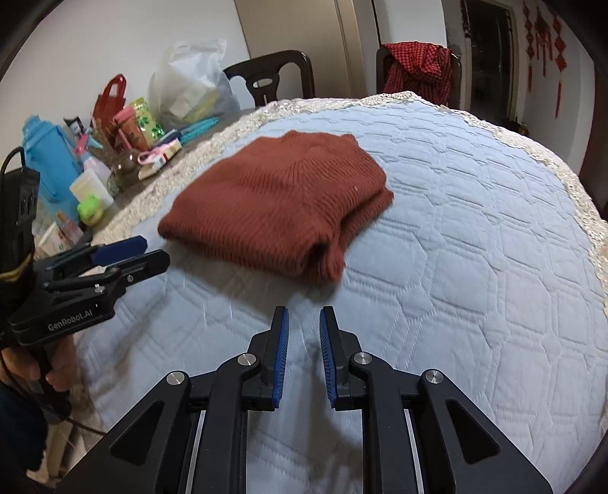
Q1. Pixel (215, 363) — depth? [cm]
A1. 13.4

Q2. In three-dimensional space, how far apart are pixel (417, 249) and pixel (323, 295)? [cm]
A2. 8.1

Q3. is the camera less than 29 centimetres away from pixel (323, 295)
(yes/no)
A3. yes

